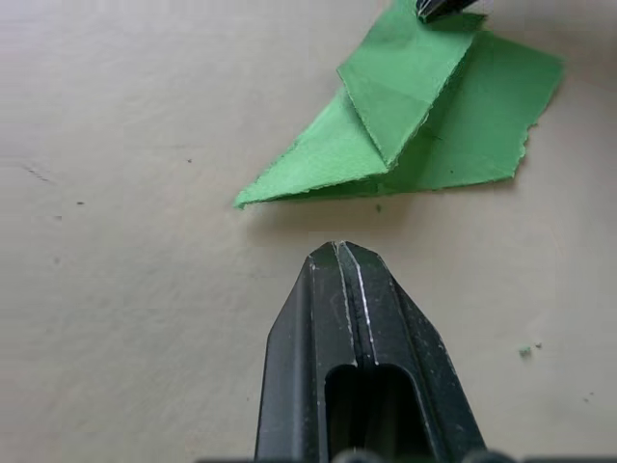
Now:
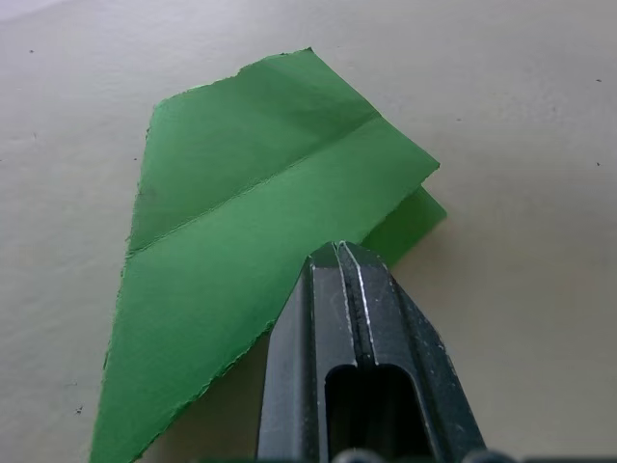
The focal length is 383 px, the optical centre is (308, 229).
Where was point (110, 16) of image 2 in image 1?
out of view
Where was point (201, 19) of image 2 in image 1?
out of view
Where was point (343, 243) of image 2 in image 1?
on the gripper
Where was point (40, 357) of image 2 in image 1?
[146, 132]
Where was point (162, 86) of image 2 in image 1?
out of view
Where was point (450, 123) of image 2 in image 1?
out of view
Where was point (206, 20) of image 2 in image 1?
out of view
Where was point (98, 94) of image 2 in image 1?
out of view
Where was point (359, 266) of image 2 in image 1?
on the gripper
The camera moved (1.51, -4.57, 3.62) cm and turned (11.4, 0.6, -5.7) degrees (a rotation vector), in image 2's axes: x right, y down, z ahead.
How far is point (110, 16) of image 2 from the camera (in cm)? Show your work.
In image 1: out of view, so can't triangulate
Depth by eye: about 19.1 cm
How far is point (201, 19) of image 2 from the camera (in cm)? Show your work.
In image 1: out of view, so can't triangulate
Depth by eye: about 20.3 cm
